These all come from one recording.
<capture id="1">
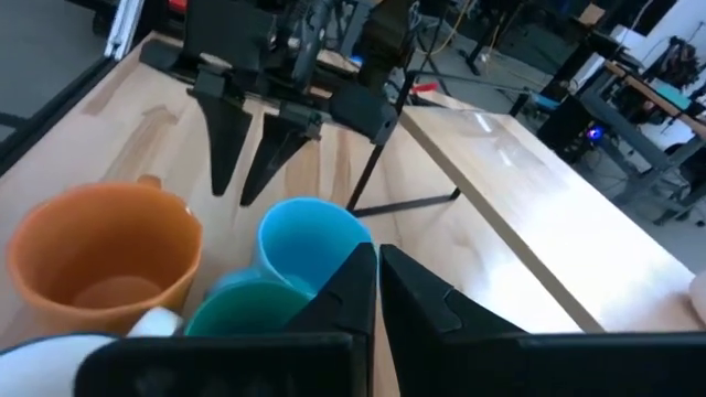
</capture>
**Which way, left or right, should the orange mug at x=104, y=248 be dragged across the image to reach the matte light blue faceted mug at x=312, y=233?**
Right

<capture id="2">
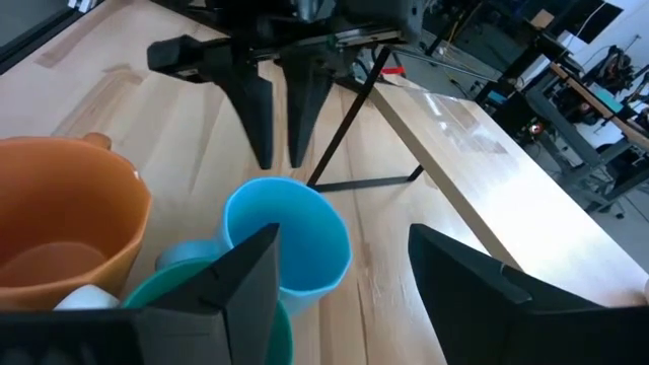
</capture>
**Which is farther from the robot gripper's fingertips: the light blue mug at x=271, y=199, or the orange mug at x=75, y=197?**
The orange mug

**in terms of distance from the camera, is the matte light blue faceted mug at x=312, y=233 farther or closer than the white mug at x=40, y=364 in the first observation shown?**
Farther

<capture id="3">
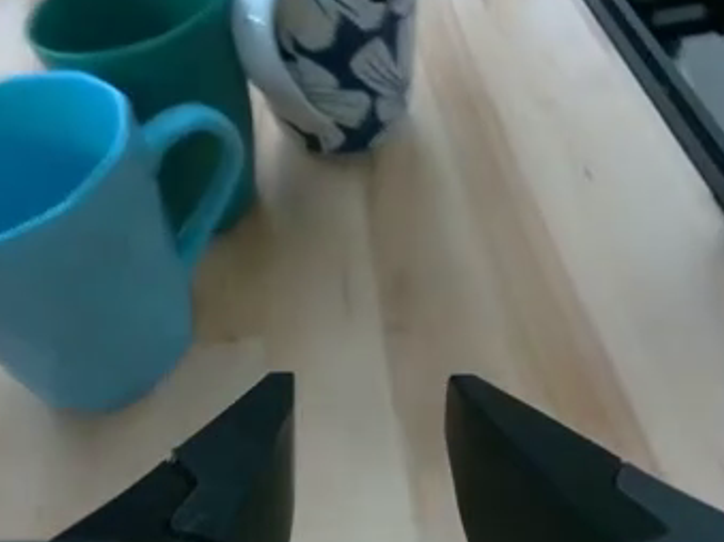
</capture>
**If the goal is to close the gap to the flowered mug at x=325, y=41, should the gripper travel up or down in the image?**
Up

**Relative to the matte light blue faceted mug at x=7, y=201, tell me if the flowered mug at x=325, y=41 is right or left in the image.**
Right

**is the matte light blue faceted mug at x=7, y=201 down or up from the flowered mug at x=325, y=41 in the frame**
Down

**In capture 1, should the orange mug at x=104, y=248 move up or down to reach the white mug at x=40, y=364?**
Down

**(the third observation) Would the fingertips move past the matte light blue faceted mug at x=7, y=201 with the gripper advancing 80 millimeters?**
No

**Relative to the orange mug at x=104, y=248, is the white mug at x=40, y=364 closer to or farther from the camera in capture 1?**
Closer

